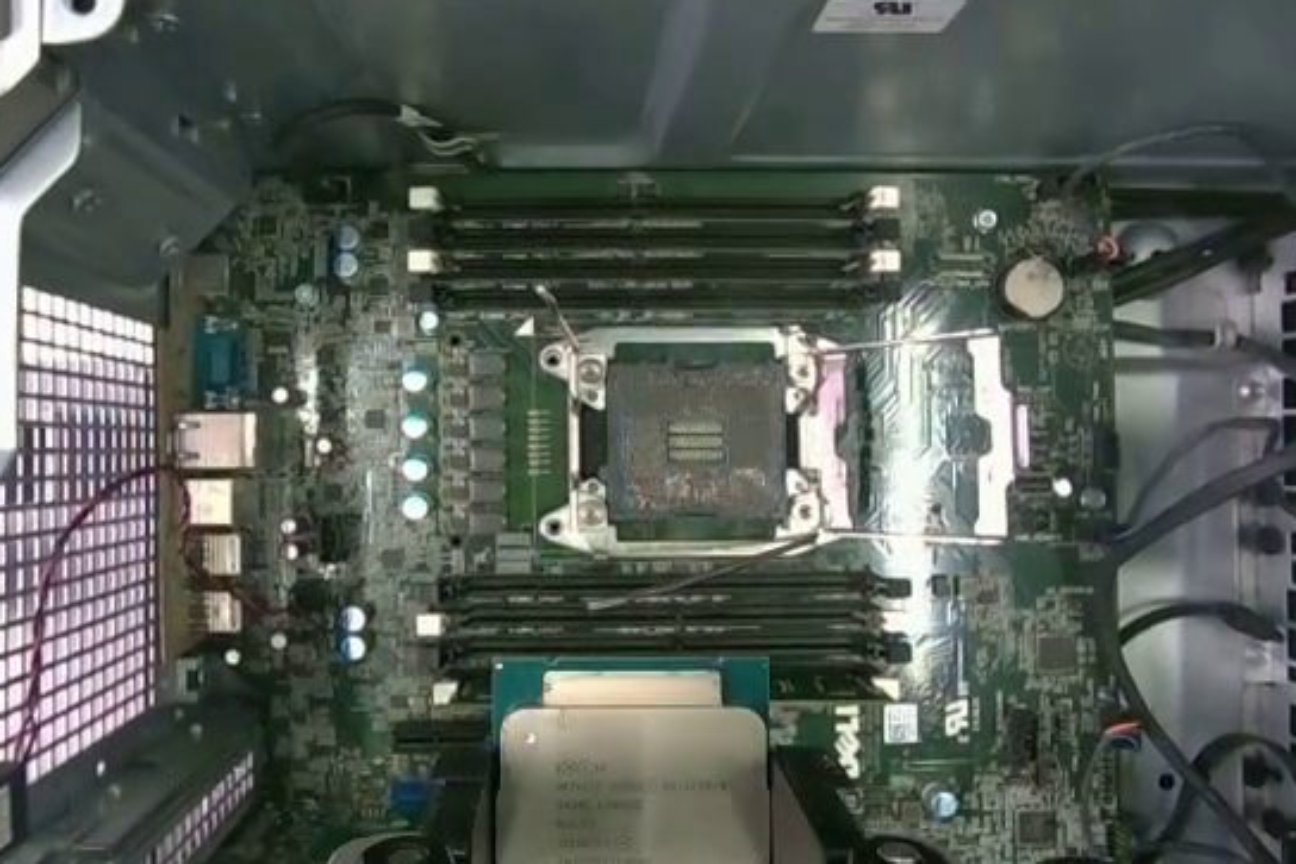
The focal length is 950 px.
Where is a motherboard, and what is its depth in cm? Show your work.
Location: (782, 420)
Opposite edges: (184, 520), (1101, 533)
Size in the image = √((1101 − 184)² + (533 − 520)²) = 917 px
Physical size ≈ 29.9 cm
Distance from the camera = focal length × physical size ÷ size in the image = 950 × 29.9 ÷ 917 = 31.0 cm
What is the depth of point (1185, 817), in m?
0.310
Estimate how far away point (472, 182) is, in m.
0.317
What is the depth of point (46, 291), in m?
0.216
